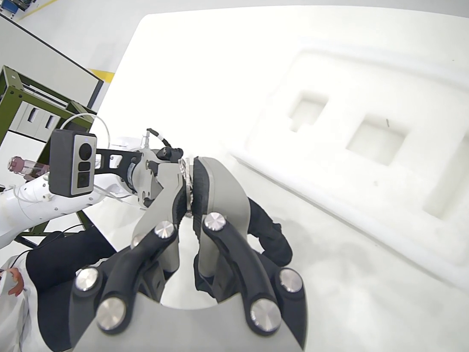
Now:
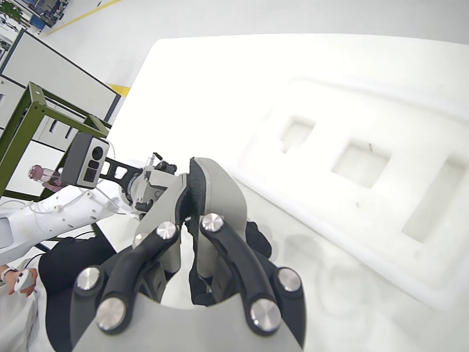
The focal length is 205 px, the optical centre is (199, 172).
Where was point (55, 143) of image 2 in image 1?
[34, 134]
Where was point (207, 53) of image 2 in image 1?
[202, 28]
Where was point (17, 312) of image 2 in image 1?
[7, 312]
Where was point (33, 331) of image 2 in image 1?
[25, 330]
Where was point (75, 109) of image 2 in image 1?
[55, 94]
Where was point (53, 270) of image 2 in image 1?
[42, 267]
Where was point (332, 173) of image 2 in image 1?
[346, 151]
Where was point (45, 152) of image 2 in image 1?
[25, 144]
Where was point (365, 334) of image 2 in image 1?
[382, 314]
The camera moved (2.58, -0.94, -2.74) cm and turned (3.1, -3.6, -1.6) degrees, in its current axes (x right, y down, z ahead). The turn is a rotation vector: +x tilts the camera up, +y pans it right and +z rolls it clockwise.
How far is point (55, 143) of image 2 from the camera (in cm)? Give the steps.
Match in image 1: (34, 134)
Lens distortion: too large to triangulate
Depth ≈ 177.0 cm
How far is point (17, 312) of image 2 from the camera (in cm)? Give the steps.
Match in image 1: (7, 312)
Lens distortion: too large to triangulate
Depth ≈ 62.1 cm
